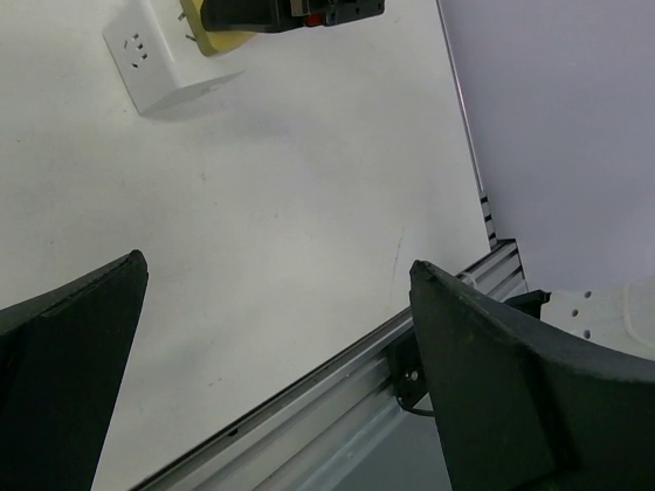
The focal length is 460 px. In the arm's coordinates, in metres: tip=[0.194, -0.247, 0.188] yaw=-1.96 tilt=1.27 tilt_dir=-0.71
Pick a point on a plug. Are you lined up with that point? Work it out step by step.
Plug: pixel (163, 67)
Spot straight below the gripper: (73, 292)
Offset right in the image ≈ 0.016 m
Offset up in the image ≈ 0.135 m
Image right, in the arm's axes = (cos(yaw), sin(yaw)) = (cos(-1.96), sin(-1.96)) = (-0.379, -0.925)
Image up, in the arm's axes = (-sin(yaw), cos(yaw)) = (0.925, -0.379)
Move = offset right · image right + offset up · image up = 0.016 · (-0.379, -0.925) + 0.135 · (0.925, -0.379) = (0.119, -0.066) m
Goal = tip + move = (0.194, -0.247) + (0.119, -0.066) = (0.313, -0.313) m
Length of the move = √(0.119² + (-0.066)²) = 0.136 m
Lined up (within 0.02 m)? 0.136 ≥ 0.02, so no
